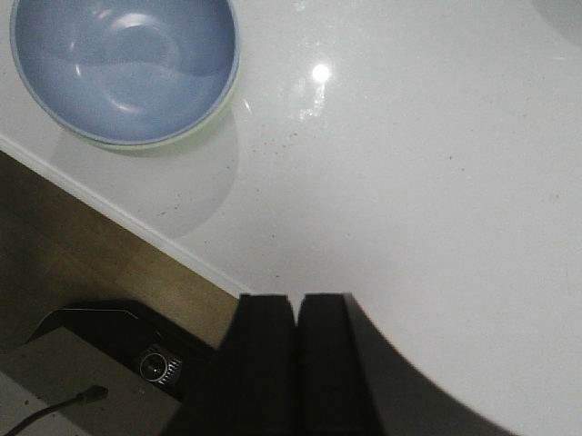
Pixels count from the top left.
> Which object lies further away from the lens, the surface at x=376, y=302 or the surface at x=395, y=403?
surface at x=376, y=302
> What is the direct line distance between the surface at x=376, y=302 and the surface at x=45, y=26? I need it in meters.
0.28
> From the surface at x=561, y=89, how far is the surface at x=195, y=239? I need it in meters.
0.31
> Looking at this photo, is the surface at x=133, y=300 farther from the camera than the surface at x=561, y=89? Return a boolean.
true
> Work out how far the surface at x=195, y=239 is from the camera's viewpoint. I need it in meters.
0.32
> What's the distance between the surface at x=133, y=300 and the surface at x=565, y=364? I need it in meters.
0.91
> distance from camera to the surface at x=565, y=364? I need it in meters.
0.30
